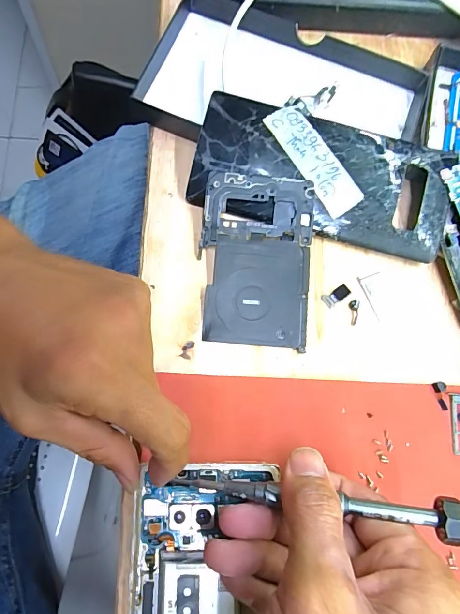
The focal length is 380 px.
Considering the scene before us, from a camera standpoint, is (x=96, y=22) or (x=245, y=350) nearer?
(x=245, y=350)

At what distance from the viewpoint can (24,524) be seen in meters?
0.347

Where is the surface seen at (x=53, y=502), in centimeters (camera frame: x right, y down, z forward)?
(-22.0, 24.4, 43.7)

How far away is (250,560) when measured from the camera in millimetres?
152

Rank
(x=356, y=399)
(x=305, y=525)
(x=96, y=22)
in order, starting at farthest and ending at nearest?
1. (x=96, y=22)
2. (x=356, y=399)
3. (x=305, y=525)

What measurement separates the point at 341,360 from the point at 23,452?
322mm

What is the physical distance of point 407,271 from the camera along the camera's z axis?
243 millimetres

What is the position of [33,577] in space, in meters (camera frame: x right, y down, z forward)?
(-0.190, 0.262, 0.332)

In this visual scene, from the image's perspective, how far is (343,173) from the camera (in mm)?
241

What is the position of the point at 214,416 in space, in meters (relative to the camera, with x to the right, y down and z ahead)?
(-0.009, 0.059, 0.198)

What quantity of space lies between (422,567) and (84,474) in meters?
0.425

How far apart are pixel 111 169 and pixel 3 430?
0.265 metres

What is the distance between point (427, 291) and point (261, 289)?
0.104 meters

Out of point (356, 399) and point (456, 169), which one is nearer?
point (356, 399)

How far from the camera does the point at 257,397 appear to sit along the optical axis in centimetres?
20.3

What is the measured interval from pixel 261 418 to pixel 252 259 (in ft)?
0.307

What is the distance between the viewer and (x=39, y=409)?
146mm

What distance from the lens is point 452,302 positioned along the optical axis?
240 millimetres

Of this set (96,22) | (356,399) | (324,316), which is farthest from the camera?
(96,22)

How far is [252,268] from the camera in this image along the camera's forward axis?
23.0 centimetres

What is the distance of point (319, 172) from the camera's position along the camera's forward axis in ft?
0.788

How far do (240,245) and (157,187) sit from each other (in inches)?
2.60

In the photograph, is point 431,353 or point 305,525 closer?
point 305,525
